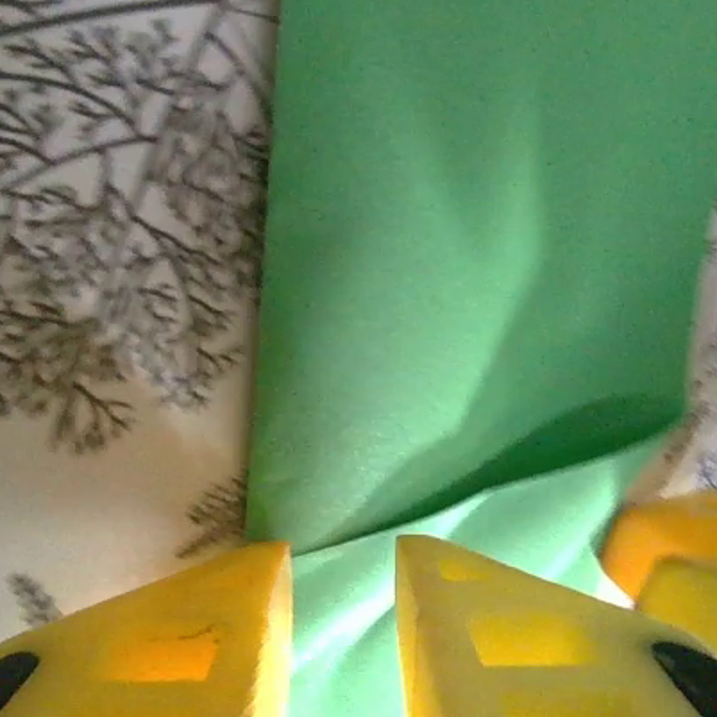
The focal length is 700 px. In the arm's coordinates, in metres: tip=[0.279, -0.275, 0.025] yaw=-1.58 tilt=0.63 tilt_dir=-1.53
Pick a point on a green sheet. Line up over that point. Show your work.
Green sheet: at (510, 65)
Spot straight below the gripper: (319, 547)
Error right in the image ≈ 0.030 m
Error up in the image ≈ 0.062 m
Image right, in the arm's axes = (cos(yaw), sin(yaw)) = (cos(-1.58), sin(-1.58)) = (-0.009, -1.000)
Image up, in the arm's axes = (-sin(yaw), cos(yaw)) = (1.000, -0.009)
Move = error right * image right + error up * image up = 0.030 * (-0.009, -1.000) + 0.062 * (1.000, -0.009) = (0.062, -0.031) m
New position = tip + move = (0.279, -0.275) + (0.062, -0.031) = (0.341, -0.306) m
Length of the move = sqrt(0.062^2 + (-0.031)^2) = 0.069 m
Lined up to begin with (within 0.02 m)? 0.069 >= 0.02, so no
